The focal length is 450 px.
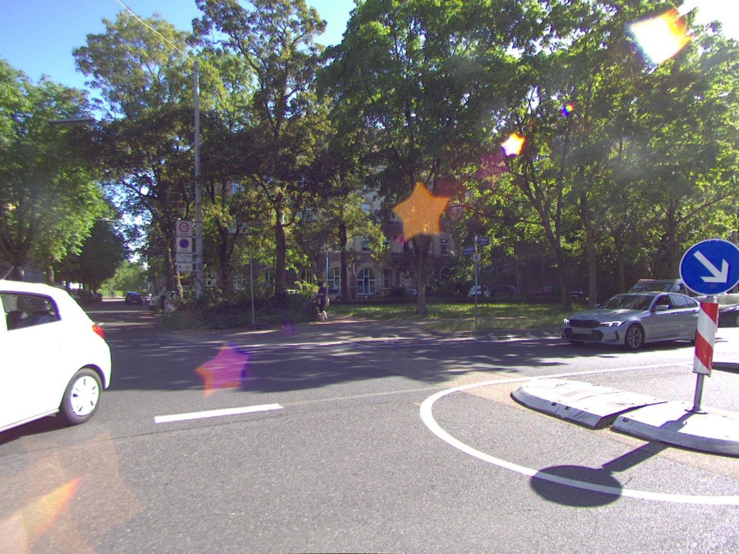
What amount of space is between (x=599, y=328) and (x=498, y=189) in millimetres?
18896

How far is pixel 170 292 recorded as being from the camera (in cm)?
2338

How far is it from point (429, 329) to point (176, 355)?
9.44 m

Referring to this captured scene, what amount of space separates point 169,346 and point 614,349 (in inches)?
420

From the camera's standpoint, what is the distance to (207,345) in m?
11.1

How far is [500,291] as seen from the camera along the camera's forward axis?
36572 mm

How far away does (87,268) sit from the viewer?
57.3 meters

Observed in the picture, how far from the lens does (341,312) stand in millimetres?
21962

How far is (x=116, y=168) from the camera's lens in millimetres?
22002

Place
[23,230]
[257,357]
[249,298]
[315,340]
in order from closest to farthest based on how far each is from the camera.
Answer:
[257,357]
[315,340]
[249,298]
[23,230]

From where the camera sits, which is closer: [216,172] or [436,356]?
[436,356]

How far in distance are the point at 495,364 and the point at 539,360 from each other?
3.48ft

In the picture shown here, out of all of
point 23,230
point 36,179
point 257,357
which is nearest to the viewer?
point 257,357

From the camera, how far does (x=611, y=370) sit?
8.00m

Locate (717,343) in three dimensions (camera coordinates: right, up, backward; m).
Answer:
(9.00, -1.65, -12.31)

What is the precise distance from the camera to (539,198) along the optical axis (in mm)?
28368

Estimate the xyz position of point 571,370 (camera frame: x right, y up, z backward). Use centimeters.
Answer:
(340, -152, -789)

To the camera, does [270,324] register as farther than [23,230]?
No

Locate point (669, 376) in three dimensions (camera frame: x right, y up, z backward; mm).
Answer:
(4710, -1512, -7438)

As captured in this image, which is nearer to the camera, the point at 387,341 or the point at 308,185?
the point at 387,341

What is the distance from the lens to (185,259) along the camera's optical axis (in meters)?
17.2

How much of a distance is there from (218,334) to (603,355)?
10289 millimetres

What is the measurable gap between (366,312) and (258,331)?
25.9 ft
